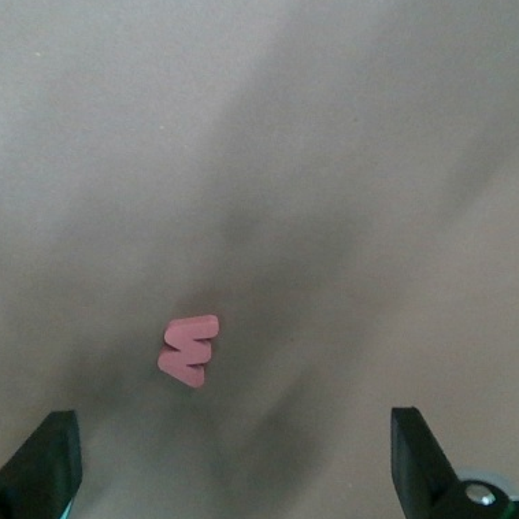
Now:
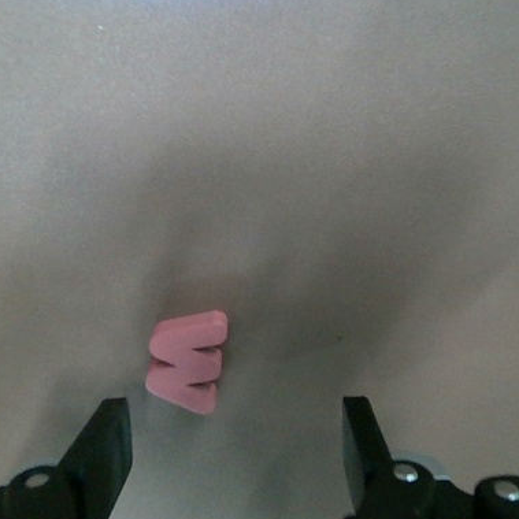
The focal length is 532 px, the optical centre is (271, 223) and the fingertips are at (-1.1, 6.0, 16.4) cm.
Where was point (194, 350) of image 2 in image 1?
[194, 340]
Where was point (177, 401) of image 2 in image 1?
[178, 377]
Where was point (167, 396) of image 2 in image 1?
[172, 372]
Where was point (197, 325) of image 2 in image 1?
[198, 323]
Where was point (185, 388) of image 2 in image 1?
[185, 367]
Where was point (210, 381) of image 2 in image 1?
[201, 363]
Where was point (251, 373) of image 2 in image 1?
[231, 359]
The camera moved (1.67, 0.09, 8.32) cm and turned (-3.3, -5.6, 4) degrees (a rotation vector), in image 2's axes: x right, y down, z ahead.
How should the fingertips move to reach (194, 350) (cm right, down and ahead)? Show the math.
Same point in image 1: (194, 340)
Lens distortion: small
Corrected for the turn = (194, 340) rotated by (3.3, 5.6, -4) degrees = (254, 311)
Shift in x = 254 - 194 = 60 px
Pixels from centre = 254 - 271 = -17 px
Depth = (focal length · move right - pixels from centre · move ahead) / shift = (532 · 1.67 - (-17) · 8.32) / 60 = (888.44 - (-141.44)) / 60 = 1029.88 / 60 = 17.2 cm
Right of the camera = (x - centre x) · depth / focal length = (194 - 271) · 17.2 / 532 = -2.5 cm
Down from the camera = (y - centre y) · depth / focal length = (350 - 223) · 17.2 / 532 = 4.1 cm
Offset = (right, down, depth) - fingertips = (-2.5, 4.1, 17.2) - (-1.1, 6.0, 16.4) = (-1.4, -1.9, 0.8) cm
Is that point where the fingertips would close? maybe
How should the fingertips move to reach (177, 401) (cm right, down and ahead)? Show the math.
Same point in image 1: (178, 377)
Lens distortion: small
Corrected for the turn = (178, 377) rotated by (3.3, 5.6, -4) degrees = (241, 347)
Shift in x = 241 - 177 = 64 px
Pixels from centre = 241 - 271 = -30 px
Depth = (focal length · move right - pixels from centre · move ahead) / shift = (532 · 1.67 - (-30) · 8.32) / 64 = (888.44 - (-249.6)) / 64 = 1138.04 / 64 = 17.8 cm
Right of the camera = (x - centre x) · depth / focal length = (177 - 271) · 17.8 / 532 = -3.1 cm
Down from the camera = (y - centre y) · depth / focal length = (401 - 223) · 17.8 / 532 = 6.0 cm
Offset = (right, down, depth) - fingertips = (-3.1, 6.0, 17.8) - (-1.1, 6.0, 16.4) = (-2.0, 0.0, 1.4) cm
Is that point where the fingertips would close? maybe
